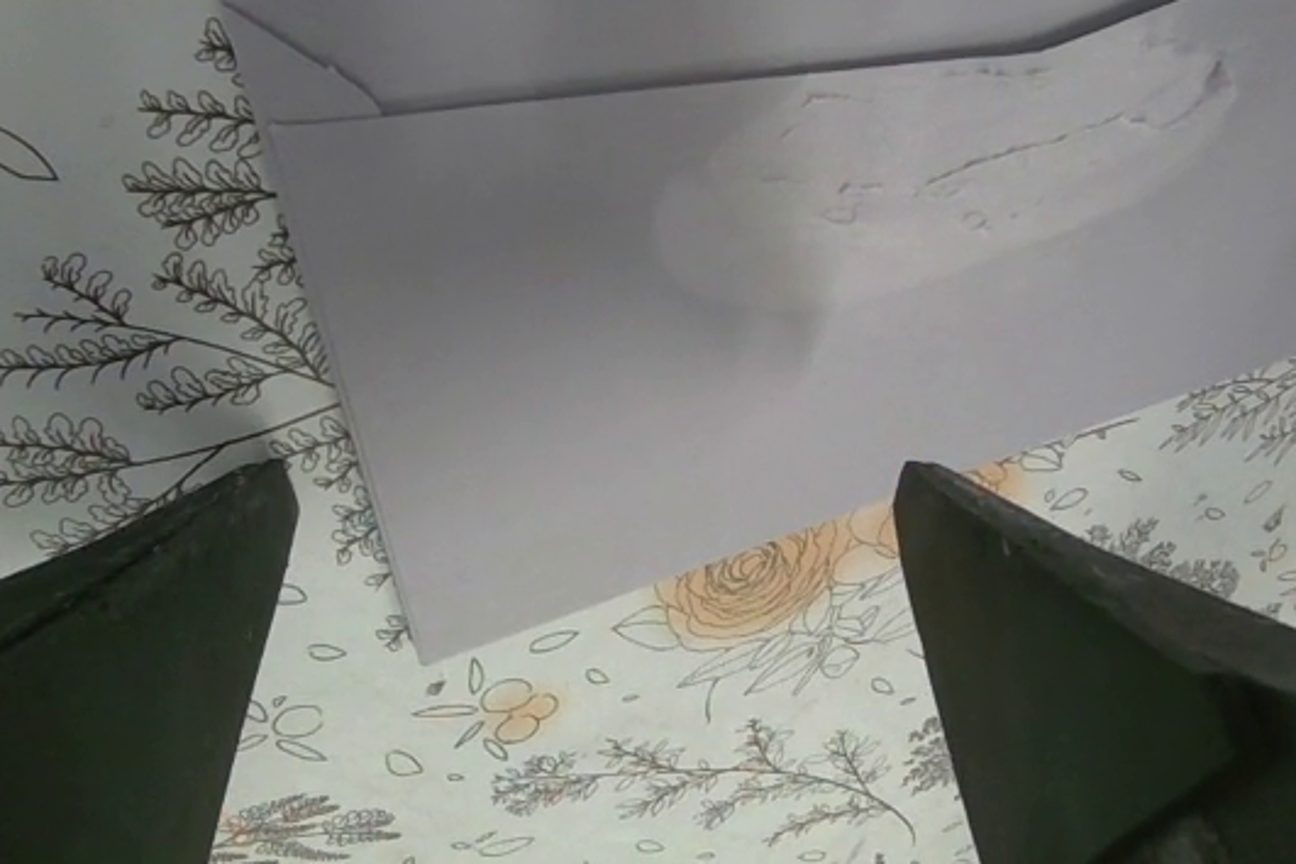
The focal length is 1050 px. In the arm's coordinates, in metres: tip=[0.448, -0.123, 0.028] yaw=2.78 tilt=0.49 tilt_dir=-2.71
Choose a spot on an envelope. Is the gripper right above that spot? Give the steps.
Envelope: at (733, 252)
Going straight down, the gripper lands at: (548, 422)
Offset right in the image ≈ 0.029 m
Offset up in the image ≈ 0.025 m
Image right, in the arm's axes = (cos(yaw), sin(yaw)) = (cos(2.78), sin(2.78)) = (-0.935, 0.354)
Image up, in the arm's axes = (-sin(yaw), cos(yaw)) = (-0.354, -0.935)
Move = offset right × image right + offset up × image up = 0.029 × (-0.935, 0.354) + 0.025 × (-0.354, -0.935) = (-0.036, -0.013) m
Goal = tip + move = (0.448, -0.123) + (-0.036, -0.013) = (0.412, -0.136) m
Distance to move = √((-0.036)² + (-0.013)²) = 0.038 m
Lined up (within 0.02 m)? 0.038 ≥ 0.02, so no
